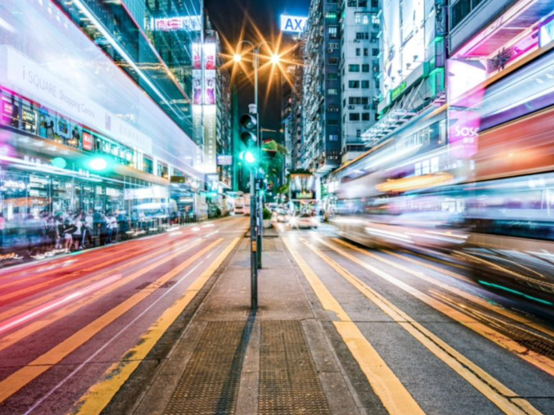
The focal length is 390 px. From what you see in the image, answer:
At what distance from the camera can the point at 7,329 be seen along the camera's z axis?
639 cm

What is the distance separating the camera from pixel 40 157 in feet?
70.5

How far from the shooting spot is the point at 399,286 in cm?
957

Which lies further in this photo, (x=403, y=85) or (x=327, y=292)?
(x=403, y=85)

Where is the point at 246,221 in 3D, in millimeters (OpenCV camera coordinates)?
(-4248, 1929, 54787)

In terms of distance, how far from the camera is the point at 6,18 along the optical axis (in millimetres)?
22468

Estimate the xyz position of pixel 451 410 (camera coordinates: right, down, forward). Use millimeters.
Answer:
(1587, 1848, 3718)

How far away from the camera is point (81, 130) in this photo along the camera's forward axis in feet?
86.6

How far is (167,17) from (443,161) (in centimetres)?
5942

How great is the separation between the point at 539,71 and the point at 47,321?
30.3ft

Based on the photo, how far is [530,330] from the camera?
6184mm

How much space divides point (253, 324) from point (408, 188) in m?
8.44

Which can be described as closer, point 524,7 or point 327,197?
point 524,7

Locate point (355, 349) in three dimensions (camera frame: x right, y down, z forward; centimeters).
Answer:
(103, 187, 529)

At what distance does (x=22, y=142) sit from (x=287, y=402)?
1991 cm

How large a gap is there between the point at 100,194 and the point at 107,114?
10.2 metres

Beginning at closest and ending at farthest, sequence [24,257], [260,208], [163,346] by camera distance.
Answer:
[163,346] → [24,257] → [260,208]

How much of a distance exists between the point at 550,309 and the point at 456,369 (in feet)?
12.5

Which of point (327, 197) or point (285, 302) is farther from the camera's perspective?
point (327, 197)

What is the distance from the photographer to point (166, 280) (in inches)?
419

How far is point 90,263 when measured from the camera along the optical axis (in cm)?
1411

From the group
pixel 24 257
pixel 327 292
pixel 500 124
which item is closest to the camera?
pixel 500 124

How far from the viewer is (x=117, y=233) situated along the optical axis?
2487 centimetres
